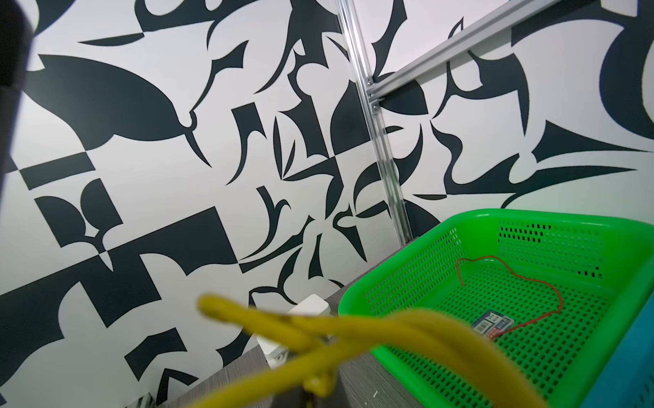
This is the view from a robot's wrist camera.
The green basket at (537,218) from point (578,185), distance? In inches, please.
=> My estimate is 2.7 inches.
Point (123,313) from point (245,234), distance? In inches, please.
=> My estimate is 10.4 inches.
Point (399,237) from point (423,200), distance? In inches, please.
=> My estimate is 5.5 inches.
Point (104,356) from point (228,180), distance? In inches, please.
=> My estimate is 15.4 inches.
